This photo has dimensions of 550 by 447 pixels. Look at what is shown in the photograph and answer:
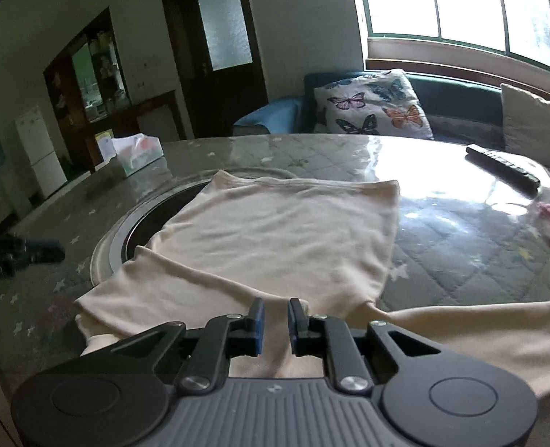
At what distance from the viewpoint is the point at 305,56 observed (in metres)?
1.699

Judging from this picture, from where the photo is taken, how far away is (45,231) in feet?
1.472

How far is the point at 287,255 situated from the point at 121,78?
3547 mm

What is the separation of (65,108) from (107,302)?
4.839 meters

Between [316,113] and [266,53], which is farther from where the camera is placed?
[266,53]

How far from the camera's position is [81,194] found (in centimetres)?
57.1

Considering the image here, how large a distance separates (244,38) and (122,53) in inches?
55.22

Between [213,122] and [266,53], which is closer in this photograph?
[266,53]

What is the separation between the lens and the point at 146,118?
101.25 inches

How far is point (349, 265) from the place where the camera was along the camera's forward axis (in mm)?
228

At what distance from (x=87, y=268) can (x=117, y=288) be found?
0.109 meters

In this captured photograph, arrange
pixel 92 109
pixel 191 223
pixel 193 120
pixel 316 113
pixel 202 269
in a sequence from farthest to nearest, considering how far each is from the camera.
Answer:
pixel 92 109
pixel 193 120
pixel 316 113
pixel 191 223
pixel 202 269

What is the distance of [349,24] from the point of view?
144.5cm

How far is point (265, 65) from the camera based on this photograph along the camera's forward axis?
1.864 m

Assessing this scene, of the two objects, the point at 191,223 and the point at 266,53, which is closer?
the point at 191,223

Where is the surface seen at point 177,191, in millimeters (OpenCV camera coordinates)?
(-167, -56, 441)

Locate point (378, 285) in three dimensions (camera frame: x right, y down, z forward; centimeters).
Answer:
(8.1, 4.8, 19.7)

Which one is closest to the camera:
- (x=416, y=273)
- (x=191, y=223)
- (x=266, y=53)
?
(x=416, y=273)

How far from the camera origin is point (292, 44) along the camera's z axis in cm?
168.2

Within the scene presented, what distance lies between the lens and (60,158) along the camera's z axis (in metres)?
3.452

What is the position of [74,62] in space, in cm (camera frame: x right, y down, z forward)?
(-333.4, -278.1, 297.0)

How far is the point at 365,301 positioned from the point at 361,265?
0.176ft

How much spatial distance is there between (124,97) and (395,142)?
122.87 inches
